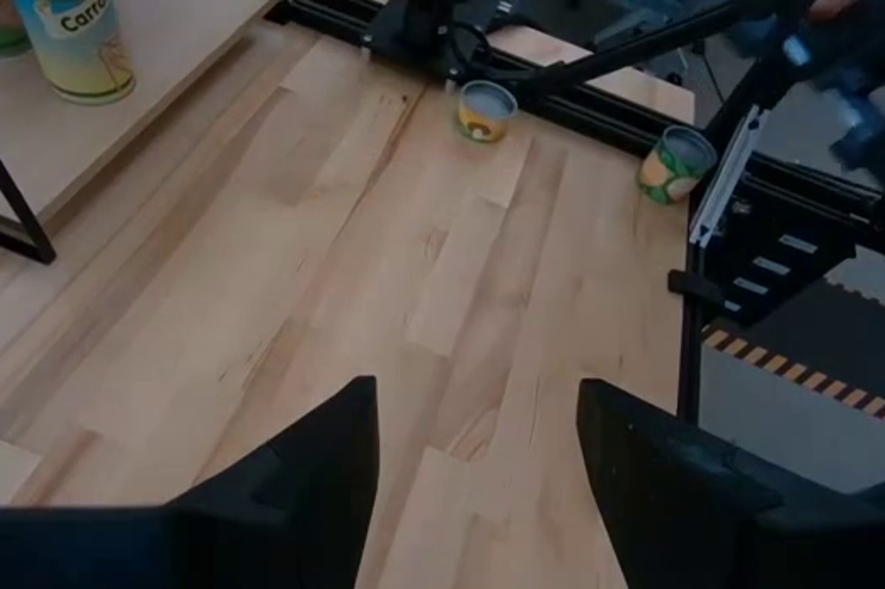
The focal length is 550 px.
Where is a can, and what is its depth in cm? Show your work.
Position in the image: (70, 26)
Edge pixels: (39, 58), (119, 36)
Span in the image = sqrt((119 - 39)^2 + (58 - 36)^2) = 83 px
Real span ≈ 6.3 cm
Distance = focal length * real span / span in the image = 550 * 6.3 / 83 = 41.7 cm
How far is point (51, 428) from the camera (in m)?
0.367
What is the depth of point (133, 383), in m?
0.394
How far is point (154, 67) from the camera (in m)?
0.509
